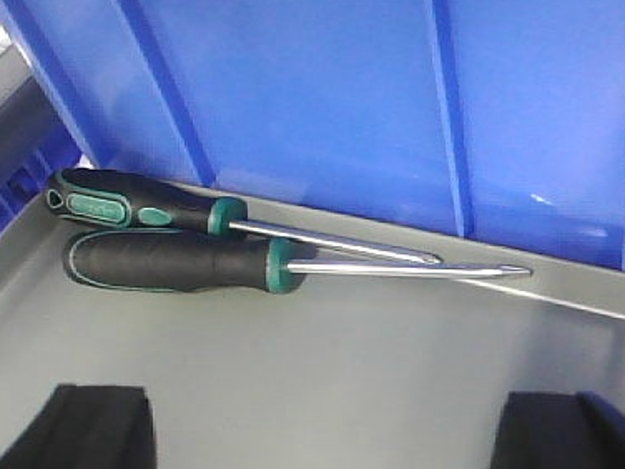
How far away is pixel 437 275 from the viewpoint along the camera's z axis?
1.118 feet

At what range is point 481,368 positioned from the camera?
1.030 ft

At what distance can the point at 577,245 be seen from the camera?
32.1cm

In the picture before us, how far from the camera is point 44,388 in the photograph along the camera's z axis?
1.175ft

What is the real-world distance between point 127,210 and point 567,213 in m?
0.197

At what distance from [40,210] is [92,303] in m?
0.069

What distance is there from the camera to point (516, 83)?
27.2 cm

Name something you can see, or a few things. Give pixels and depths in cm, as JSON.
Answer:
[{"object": "grey tray", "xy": [462, 426], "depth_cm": 30.0}]

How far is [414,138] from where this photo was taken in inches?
12.44

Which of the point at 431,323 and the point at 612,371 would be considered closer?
the point at 612,371

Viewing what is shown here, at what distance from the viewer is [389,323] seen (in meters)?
0.337

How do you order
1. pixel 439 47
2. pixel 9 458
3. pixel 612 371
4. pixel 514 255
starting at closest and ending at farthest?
1. pixel 9 458
2. pixel 439 47
3. pixel 612 371
4. pixel 514 255

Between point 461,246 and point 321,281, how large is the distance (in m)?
0.063

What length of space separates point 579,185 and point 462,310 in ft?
0.230

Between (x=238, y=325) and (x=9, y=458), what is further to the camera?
(x=238, y=325)

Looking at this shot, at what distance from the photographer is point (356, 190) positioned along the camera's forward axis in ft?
1.176

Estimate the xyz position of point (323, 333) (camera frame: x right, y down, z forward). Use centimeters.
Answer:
(0.4, 4.1, 34.1)

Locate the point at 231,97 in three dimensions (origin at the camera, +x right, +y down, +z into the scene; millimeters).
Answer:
(-34, -58, 347)
